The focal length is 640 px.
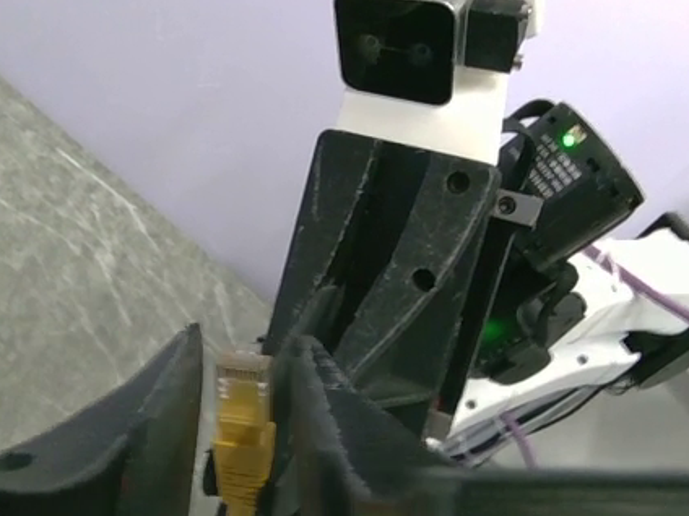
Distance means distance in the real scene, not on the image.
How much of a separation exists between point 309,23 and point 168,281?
29.3 cm

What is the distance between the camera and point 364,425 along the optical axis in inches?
3.56

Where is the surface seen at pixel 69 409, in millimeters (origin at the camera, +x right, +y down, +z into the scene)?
(-198, 109, 435)

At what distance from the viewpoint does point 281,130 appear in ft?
2.229

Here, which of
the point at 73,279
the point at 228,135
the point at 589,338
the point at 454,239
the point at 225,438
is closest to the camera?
the point at 225,438

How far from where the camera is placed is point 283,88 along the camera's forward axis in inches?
26.00

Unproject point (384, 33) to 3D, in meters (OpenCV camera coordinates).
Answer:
(0.013, -0.073, 0.210)

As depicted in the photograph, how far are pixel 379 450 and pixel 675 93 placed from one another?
2.203 ft

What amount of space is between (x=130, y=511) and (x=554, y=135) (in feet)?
0.804

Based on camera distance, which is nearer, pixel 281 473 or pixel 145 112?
pixel 281 473

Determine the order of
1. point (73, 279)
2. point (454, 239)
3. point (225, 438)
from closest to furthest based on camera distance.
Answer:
point (225, 438), point (454, 239), point (73, 279)

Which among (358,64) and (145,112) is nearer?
(358,64)

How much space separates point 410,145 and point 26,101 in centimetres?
58.6

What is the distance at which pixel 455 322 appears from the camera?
0.208 metres

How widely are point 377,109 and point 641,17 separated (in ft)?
1.635

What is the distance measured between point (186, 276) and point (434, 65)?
49.4cm

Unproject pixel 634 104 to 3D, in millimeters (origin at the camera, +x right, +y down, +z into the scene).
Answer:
(281, -150, 655)

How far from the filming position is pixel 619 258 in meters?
0.433

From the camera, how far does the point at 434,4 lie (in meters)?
0.195

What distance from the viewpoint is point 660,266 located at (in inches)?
17.65

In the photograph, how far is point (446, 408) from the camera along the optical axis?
226mm

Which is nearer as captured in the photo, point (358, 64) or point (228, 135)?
point (358, 64)

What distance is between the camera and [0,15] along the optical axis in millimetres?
645
